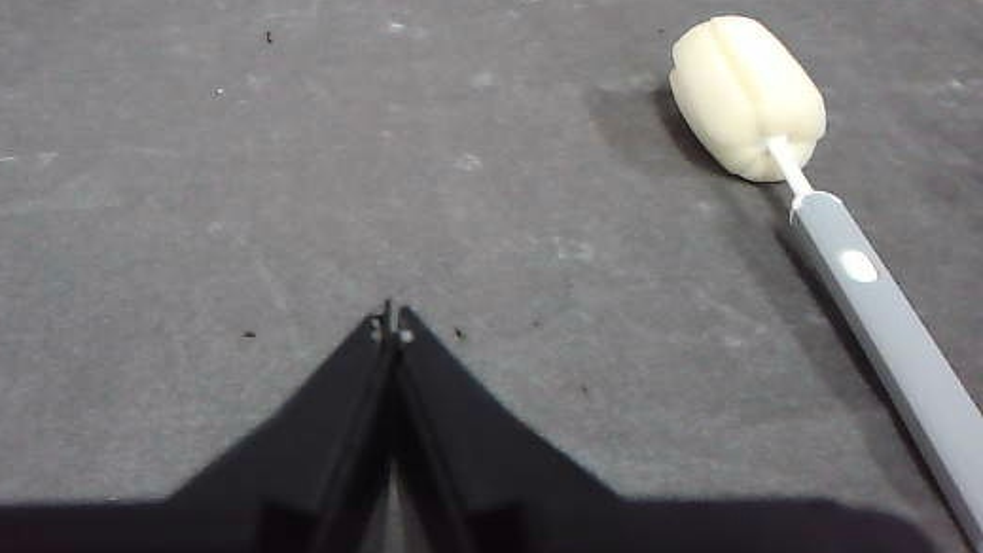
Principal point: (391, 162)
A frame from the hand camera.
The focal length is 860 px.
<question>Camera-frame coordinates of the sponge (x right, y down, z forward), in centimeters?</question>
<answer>[14.7, -3.1, 36.3]</answer>
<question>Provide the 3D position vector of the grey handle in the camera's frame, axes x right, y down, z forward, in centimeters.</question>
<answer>[16.1, 7.5, 25.2]</answer>
